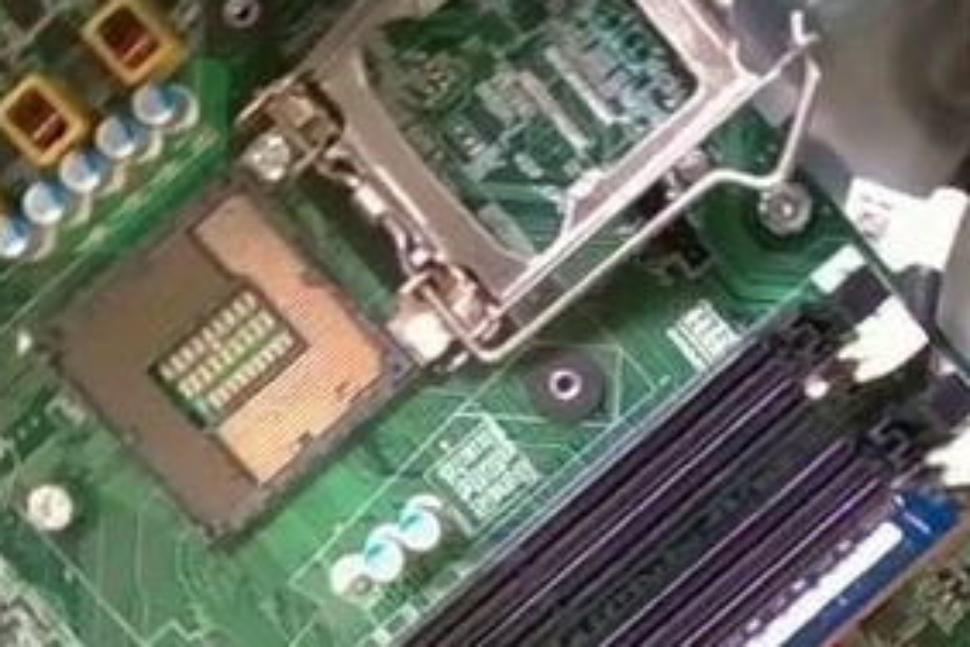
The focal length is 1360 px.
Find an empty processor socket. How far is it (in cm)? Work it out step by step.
Position in the image: (225, 342)
Edge pixels: (131, 259), (318, 460)
Size in the image = √((318 − 131)² + (460 − 259)²) = 275 px
Real size ≈ 4.2 cm
Distance from the camera = focal length × real size ÷ size in the image = 1360 × 4.2 ÷ 275 = 20.8 cm
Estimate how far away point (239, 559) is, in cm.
21.4
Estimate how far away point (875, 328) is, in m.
0.196
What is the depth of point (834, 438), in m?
0.208
